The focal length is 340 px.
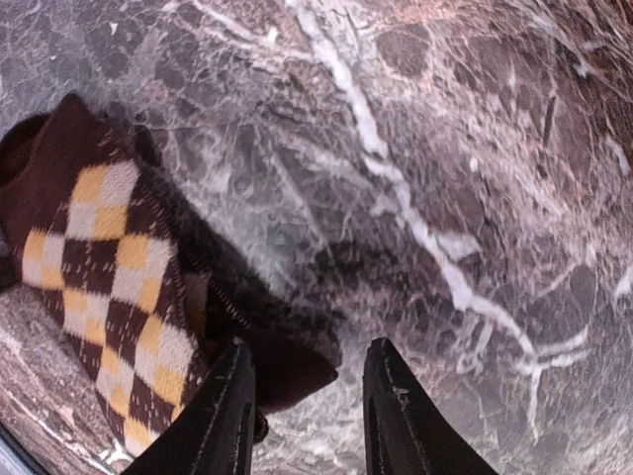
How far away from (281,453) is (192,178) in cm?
11.6

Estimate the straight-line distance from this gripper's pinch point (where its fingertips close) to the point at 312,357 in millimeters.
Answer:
29

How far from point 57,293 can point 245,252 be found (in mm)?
79

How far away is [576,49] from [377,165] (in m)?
0.079

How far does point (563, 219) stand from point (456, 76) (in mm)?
56

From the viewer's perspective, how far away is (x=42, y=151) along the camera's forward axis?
97 mm

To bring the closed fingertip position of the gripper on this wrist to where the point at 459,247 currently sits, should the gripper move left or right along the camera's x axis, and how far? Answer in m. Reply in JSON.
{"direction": "right", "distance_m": 0.045}

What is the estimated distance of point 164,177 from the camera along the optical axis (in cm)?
10.4

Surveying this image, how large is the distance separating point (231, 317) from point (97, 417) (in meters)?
0.120

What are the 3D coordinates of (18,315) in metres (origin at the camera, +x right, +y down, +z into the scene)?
(-0.159, 0.042, 0.137)

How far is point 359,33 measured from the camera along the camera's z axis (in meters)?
0.084

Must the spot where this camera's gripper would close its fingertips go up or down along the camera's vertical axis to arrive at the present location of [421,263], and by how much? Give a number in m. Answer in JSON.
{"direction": "up", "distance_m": 0.022}

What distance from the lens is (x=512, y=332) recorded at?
0.097m

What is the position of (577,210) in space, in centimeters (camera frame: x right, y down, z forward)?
(8.7, -0.9, 8.5)

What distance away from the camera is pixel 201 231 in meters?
0.106

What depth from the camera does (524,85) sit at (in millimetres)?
79

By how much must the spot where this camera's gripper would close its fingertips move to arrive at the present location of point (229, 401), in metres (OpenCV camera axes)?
(-0.016, 0.001, -0.021)

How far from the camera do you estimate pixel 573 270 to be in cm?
8.9

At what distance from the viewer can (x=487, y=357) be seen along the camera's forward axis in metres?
0.101

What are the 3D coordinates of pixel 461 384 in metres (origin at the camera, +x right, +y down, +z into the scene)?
(0.055, 0.052, 0.105)

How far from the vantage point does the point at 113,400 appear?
0.347 feet

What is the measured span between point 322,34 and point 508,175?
0.068 meters
